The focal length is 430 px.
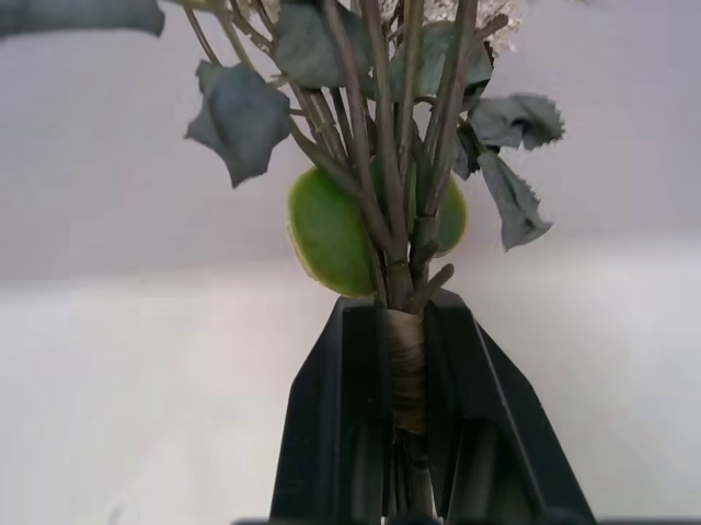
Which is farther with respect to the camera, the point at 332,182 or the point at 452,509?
the point at 332,182

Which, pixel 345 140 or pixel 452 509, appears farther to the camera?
pixel 345 140

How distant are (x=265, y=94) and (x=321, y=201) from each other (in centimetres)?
2.4

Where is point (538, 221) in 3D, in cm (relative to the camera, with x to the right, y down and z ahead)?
(4.4, -1.0, 10.1)

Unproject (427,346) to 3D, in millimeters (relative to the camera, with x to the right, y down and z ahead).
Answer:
(14, 15, 78)

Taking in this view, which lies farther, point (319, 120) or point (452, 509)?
point (319, 120)

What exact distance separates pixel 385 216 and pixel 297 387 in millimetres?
40

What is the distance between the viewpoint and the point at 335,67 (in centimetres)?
8.6

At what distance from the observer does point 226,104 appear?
0.279 feet

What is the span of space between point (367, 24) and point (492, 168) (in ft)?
0.144

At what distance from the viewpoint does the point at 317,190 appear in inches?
3.72

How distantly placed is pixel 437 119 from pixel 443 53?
1.5cm

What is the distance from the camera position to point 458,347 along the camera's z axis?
7.2cm

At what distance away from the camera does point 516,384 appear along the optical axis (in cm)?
6.7

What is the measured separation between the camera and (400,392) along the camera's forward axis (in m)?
0.077

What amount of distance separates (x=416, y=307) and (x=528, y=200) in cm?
4.2

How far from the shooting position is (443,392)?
2.66 inches

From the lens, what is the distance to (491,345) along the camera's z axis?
2.89 inches

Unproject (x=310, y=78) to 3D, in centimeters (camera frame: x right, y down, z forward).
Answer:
(-0.8, -3.8, 8.7)

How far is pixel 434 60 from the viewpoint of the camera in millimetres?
91

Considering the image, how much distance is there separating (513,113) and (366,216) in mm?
46
